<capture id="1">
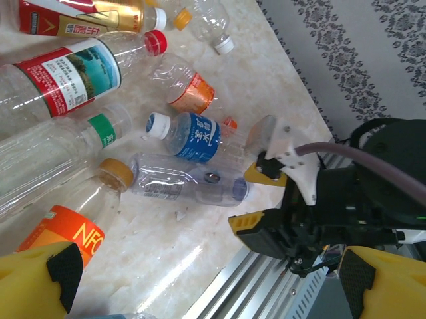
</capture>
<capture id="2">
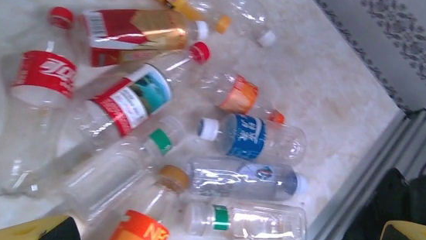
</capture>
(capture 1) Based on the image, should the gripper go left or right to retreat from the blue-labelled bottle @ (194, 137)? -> right
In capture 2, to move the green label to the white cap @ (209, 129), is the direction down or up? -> up
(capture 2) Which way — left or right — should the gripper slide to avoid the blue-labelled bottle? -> left
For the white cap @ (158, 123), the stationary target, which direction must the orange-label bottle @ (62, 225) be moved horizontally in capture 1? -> right
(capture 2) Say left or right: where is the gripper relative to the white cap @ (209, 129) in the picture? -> right
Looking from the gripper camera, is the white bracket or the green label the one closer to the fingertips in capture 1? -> the white bracket
